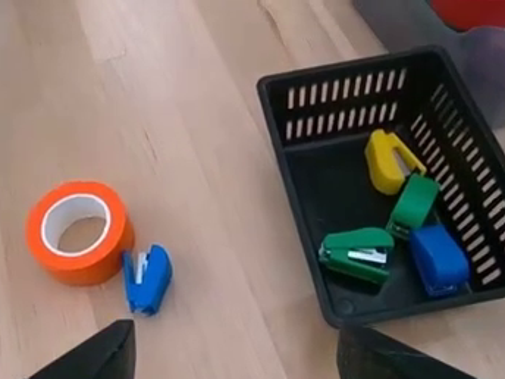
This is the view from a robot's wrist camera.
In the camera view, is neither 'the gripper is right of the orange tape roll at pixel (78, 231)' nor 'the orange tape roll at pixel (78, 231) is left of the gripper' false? yes
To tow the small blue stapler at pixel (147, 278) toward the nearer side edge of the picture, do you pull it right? no
